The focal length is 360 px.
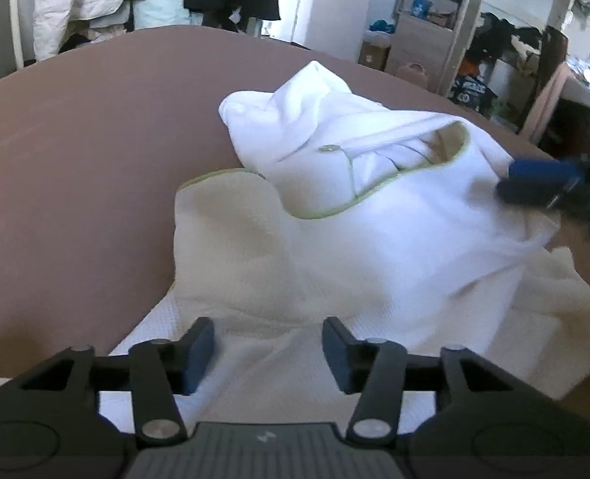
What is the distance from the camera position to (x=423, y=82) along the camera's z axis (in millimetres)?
2898

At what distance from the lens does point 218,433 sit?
0.199ft

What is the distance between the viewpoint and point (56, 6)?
0.639 metres

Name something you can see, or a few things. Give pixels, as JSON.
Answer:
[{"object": "white garment", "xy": [356, 242]}]

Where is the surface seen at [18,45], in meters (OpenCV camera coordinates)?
(-0.723, -0.544, 0.649)

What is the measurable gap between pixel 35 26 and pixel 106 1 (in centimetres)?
25.9

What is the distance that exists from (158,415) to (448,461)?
57 mm

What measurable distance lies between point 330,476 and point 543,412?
51 millimetres

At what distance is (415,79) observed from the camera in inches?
114.72

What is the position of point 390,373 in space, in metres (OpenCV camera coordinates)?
(0.025, 0.034, 0.085)

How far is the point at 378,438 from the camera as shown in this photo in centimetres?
6.0

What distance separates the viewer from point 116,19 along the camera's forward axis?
3.001ft

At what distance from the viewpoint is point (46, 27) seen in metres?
0.655

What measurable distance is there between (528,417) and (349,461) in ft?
0.137

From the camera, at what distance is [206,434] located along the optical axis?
0.196 feet
